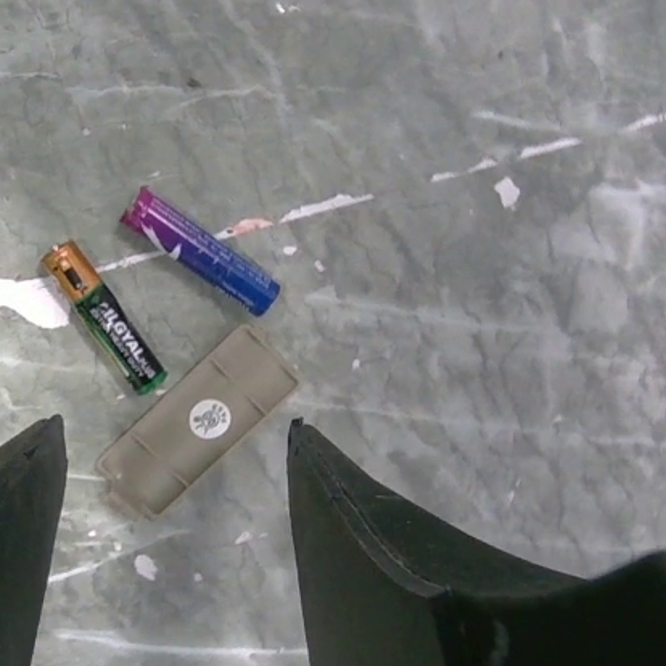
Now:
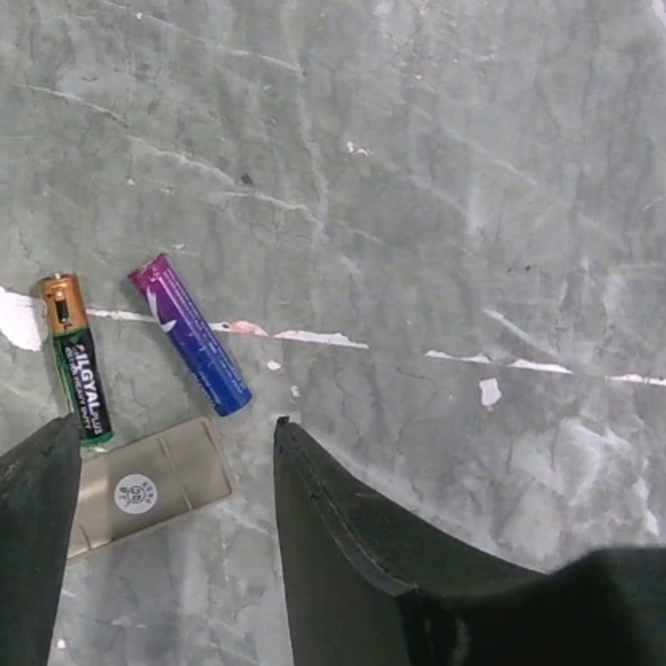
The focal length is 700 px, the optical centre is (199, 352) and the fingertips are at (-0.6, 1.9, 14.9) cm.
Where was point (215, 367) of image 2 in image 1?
[235, 273]
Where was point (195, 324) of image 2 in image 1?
[200, 240]
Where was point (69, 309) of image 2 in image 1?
[79, 274]
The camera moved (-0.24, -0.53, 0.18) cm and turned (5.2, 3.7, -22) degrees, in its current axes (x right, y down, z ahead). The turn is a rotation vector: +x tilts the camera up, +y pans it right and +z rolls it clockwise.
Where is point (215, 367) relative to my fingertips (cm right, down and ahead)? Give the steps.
Same point in image 1: (235, 273)
Lens distortion: small
Without the rotation = (235, 273) rotated by (-5.2, -3.7, 22) degrees = (206, 346)
Shift in y = 346 - 367 = -21 px
Pixels from centre = 346 - 352 = -6 px
Depth = (focal length * move down - pixels from centre * move ahead) / shift = (700 * (-0.53) - (-6) * 0.18) / (-21) = (-371 - (-1.08)) / (-21) = -369.92 / (-21) = 17.6 cm
Right of the camera = (x - centre x) * depth / focal length = (215 - 199) * 17.6 / 700 = 0.4 cm
Down from the camera = (y - centre y) * depth / focal length = (367 - 352) * 17.6 / 700 = 0.4 cm
From the fingertips = (right, down, depth) - fingertips = (0.4, 0.4, 17.6) - (-0.6, 1.9, 14.9) = (1.0, -1.5, 2.7) cm
Would closing now pinch that exact spot? no
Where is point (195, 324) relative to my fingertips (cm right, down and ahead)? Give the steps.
Same point in image 1: (200, 240)
Lens distortion: small
Without the rotation = (200, 240) rotated by (-5.2, -3.7, 22) degrees = (186, 303)
Shift in y = 303 - 324 = -21 px
Pixels from centre = 303 - 352 = -49 px
Depth = (focal length * move down - pixels from centre * move ahead) / shift = (700 * (-0.53) - (-49) * 0.18) / (-21) = (-371 - (-8.82)) / (-21) = -362.18 / (-21) = 17.2 cm
Right of the camera = (x - centre x) * depth / focal length = (195 - 199) * 17.2 / 700 = -0.1 cm
Down from the camera = (y - centre y) * depth / focal length = (324 - 352) * 17.2 / 700 = -0.7 cm
From the fingertips = (right, down, depth) - fingertips = (-0.1, -0.7, 17.2) - (-0.6, 1.9, 14.9) = (0.5, -2.6, 2.3) cm
Would closing now pinch that exact spot? no
